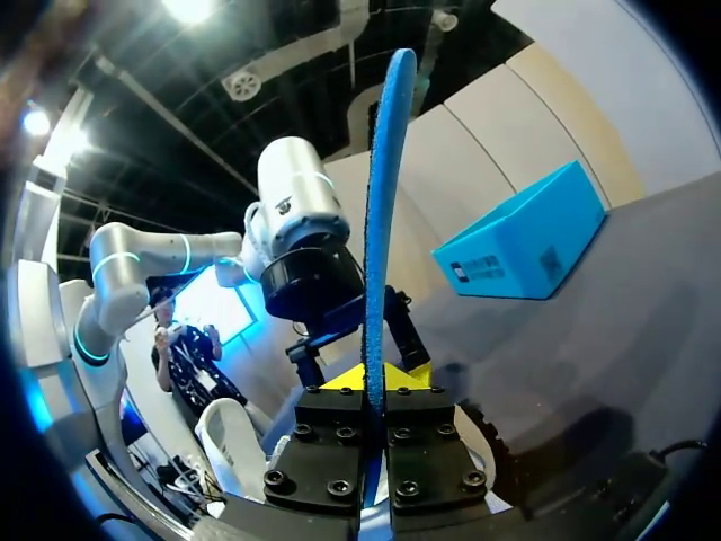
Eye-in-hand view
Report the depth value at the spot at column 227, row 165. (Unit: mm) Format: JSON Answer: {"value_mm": 3732}
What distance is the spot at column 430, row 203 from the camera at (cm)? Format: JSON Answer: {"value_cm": 185.9}
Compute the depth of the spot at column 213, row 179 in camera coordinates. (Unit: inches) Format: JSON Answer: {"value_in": 148.3}
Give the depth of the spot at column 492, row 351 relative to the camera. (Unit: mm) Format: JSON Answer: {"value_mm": 289}
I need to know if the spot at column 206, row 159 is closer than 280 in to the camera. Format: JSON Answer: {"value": true}
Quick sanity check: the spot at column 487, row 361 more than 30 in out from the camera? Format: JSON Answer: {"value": false}
